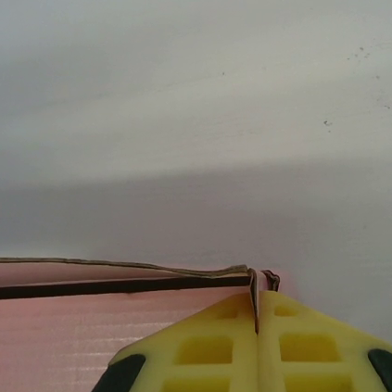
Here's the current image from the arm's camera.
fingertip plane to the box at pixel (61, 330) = 83 millimeters
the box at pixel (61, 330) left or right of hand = Left
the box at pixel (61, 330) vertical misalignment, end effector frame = Down by 107 millimeters
